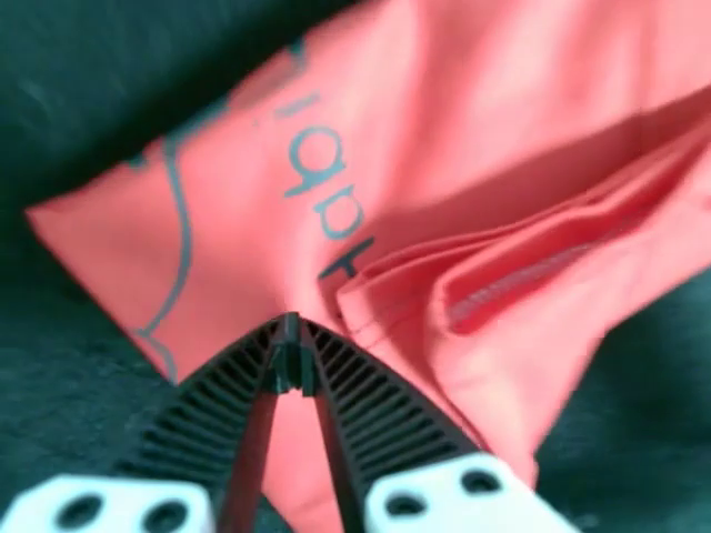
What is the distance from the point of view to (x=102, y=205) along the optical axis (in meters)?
0.137

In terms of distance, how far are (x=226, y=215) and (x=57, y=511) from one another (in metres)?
0.084

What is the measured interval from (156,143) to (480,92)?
0.091 metres

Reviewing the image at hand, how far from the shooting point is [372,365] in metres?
0.106

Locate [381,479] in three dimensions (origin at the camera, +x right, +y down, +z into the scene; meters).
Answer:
(0.006, 0.035, 0.080)

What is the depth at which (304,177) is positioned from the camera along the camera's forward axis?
0.463 ft

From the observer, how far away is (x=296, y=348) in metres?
0.121

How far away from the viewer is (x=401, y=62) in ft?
0.451

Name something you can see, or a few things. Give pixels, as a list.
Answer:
- red shirt (444, 167)

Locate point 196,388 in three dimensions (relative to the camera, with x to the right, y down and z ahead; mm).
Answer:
(-29, 25, 98)

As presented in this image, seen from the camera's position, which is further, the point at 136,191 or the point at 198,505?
the point at 136,191

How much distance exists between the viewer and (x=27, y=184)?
0.143m

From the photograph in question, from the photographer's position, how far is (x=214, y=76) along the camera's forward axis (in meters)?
0.137

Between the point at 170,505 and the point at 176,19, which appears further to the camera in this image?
the point at 176,19

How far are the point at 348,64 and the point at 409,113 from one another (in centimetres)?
2.2

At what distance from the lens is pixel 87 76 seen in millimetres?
137

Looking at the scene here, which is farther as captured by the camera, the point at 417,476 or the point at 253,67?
the point at 253,67

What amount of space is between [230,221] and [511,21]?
93 mm
